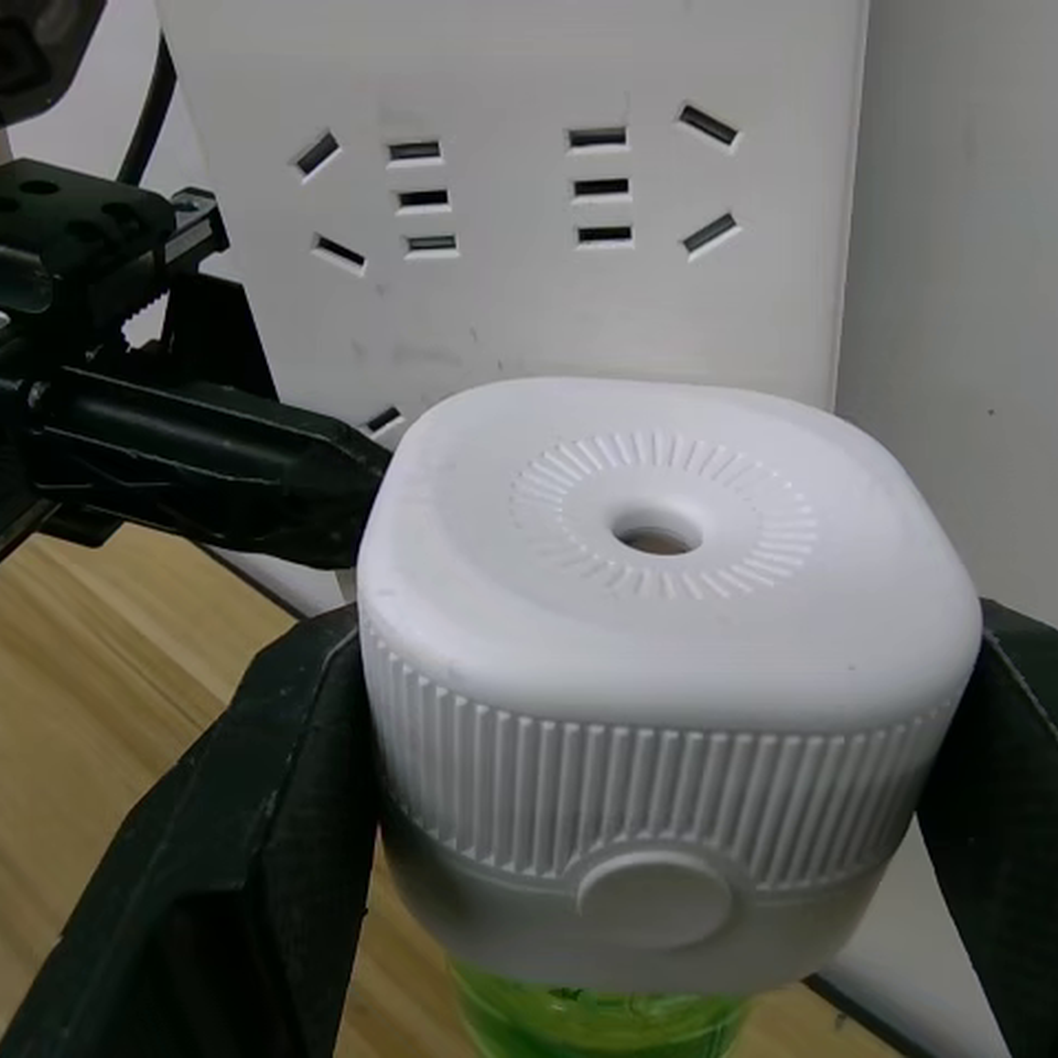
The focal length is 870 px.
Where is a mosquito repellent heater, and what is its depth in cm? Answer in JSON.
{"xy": [662, 640], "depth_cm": 6.8}
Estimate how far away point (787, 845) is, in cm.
7.2
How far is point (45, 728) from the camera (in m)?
0.425
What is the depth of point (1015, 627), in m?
0.082
